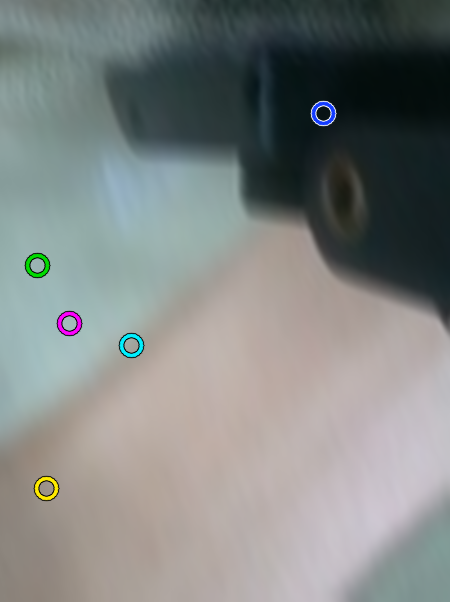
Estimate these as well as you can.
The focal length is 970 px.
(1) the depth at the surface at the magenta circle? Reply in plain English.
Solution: I'd estimate 16.3 cm.
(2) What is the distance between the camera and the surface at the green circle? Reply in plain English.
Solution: The camera is 16.2 cm from the surface at the green circle.
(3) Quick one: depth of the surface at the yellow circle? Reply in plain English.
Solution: Close to 17.3 cm.
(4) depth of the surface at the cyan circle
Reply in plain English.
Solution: 16.4 cm, roughly.
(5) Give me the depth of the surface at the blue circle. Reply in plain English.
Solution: 7.6 cm.
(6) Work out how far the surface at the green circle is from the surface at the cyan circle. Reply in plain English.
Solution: Best guess: 2.0 cm.
